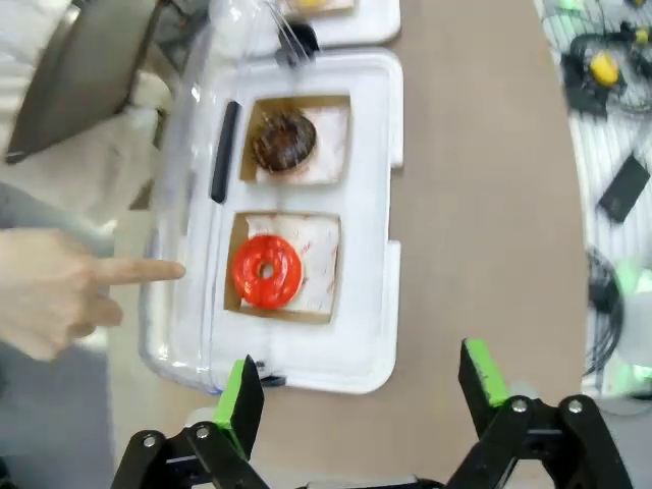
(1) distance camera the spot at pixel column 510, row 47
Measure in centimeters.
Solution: 45.3 centimeters
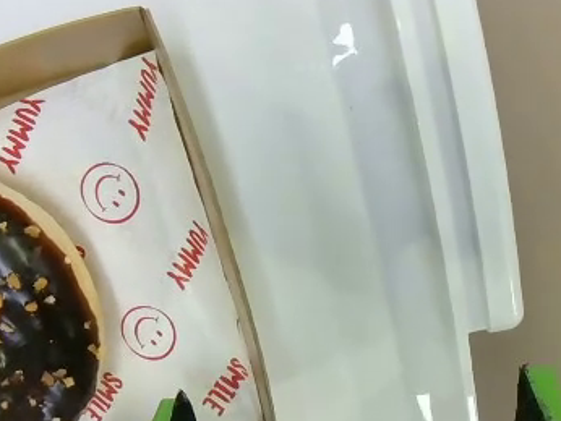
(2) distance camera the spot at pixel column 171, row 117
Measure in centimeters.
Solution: 15.0 centimeters
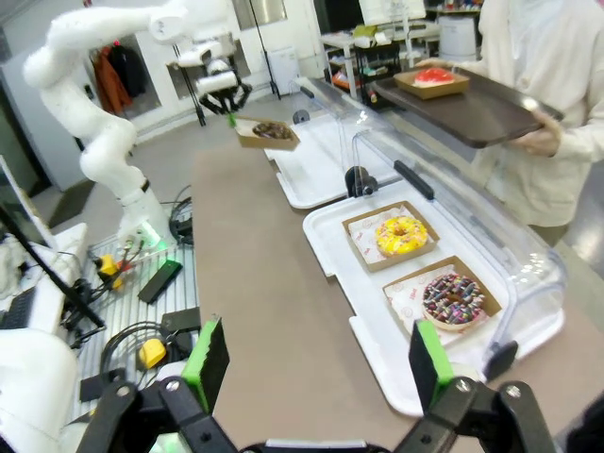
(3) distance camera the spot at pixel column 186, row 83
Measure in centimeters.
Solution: 365.1 centimeters
